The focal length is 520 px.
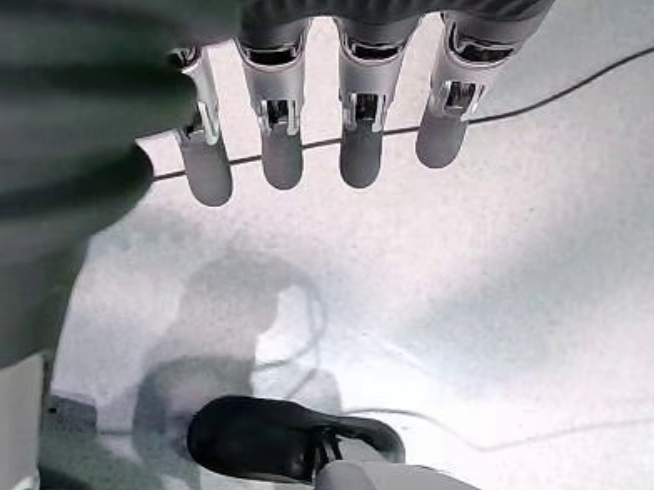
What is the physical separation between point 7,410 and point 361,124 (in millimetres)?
129

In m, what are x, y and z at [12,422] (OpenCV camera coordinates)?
(-0.037, 0.021, 0.059)

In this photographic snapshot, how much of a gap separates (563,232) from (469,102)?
0.415 meters

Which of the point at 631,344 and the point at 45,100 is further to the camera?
the point at 631,344

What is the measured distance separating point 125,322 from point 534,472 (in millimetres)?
405

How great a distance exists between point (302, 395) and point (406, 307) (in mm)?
129

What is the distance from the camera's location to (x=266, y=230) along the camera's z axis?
50.6 cm

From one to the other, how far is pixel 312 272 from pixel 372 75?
36.6 centimetres

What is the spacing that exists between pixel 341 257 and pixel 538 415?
0.239 m

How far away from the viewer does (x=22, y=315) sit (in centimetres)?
5.2

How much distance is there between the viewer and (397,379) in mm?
486

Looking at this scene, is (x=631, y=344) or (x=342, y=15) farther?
(x=631, y=344)

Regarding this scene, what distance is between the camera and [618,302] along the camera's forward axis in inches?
20.18

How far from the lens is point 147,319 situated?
0.476 metres

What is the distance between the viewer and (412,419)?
1.577ft

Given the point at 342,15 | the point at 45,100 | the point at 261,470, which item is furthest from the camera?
the point at 261,470

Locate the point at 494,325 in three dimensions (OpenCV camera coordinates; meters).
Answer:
(0.159, 0.077, 0.500)

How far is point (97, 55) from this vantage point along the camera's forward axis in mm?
45

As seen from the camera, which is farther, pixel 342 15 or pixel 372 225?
pixel 372 225

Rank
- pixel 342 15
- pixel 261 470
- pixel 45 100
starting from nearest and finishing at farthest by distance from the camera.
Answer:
pixel 45 100 → pixel 342 15 → pixel 261 470

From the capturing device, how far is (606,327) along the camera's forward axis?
0.508 meters

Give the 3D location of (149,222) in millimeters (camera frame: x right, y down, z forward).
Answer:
(-168, -21, 496)

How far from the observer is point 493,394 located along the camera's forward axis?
1.605 ft
